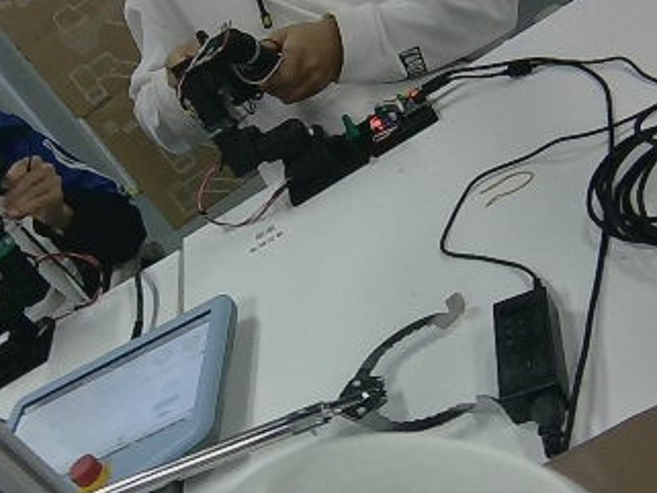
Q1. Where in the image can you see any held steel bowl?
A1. No held steel bowl in view

Q2. What depth would a depth sensor at the camera report for the point at 238,221?
A2. Approximately 118.2 cm

Q3. Find a white bench and give the pixel.
A3. 653,297

